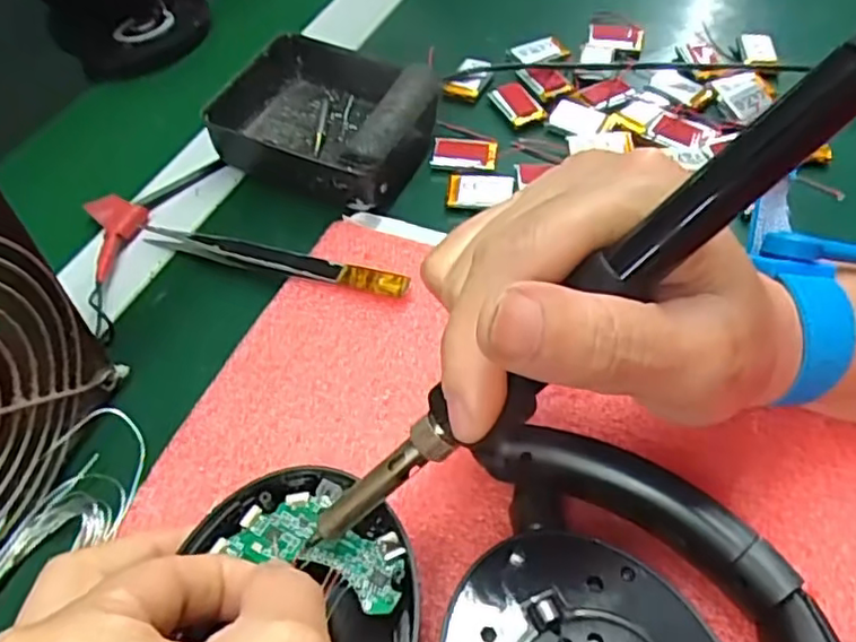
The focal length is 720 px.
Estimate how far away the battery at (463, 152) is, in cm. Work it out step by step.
Opposite edges: (432, 153), (496, 156)
Real size across the line of sight: about 3.2 cm
Size in pixels = sqrt((496 - 432)^2 + (156 - 153)^2) = 64 px
Depth = focal length * real size / size in pixels = 720 * 3.2 / 64 = 36.0 cm
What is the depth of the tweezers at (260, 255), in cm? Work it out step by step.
Opposite edges: (151, 237), (409, 287)
Real size across the line of sight: about 11.2 cm
Size in pixels = sqrt((409 - 151)^2 + (287 - 237)^2) = 263 px
Depth = focal length * real size / size in pixels = 720 * 11.2 / 263 = 30.7 cm
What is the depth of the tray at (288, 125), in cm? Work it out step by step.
Opposite edges: (224, 87), (427, 156)
Real size across the line of sight: about 10.5 cm
Size in pixels = sqrt((427 - 224)^2 + (156 - 87)^2) = 214 px
Depth = focal length * real size / size in pixels = 720 * 10.5 / 214 = 35.3 cm
